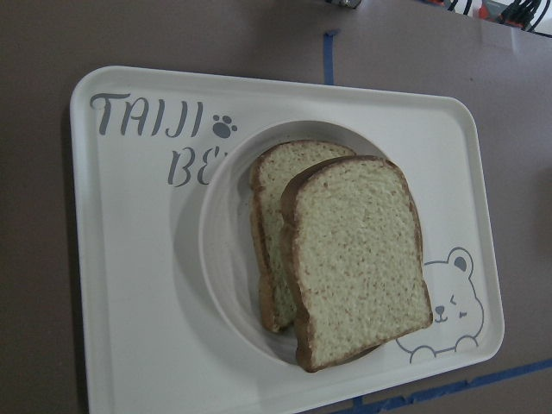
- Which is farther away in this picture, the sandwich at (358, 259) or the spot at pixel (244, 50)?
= spot at pixel (244, 50)
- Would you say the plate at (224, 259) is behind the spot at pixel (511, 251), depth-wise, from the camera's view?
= no
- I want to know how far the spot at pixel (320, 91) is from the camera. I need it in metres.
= 0.365
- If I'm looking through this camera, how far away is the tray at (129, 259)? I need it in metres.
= 0.285
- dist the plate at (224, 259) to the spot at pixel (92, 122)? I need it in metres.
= 0.137
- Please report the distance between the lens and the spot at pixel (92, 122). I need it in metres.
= 0.285
